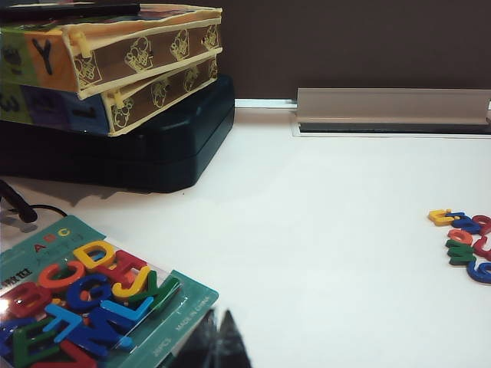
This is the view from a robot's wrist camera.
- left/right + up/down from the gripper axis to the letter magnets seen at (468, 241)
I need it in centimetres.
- Go 22.4 centimetres to the right and 14.0 centimetres down.
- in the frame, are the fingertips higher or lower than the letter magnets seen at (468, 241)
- The fingertips are lower in the frame.
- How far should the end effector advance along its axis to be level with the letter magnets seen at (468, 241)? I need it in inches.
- Around 8.5 inches to go.
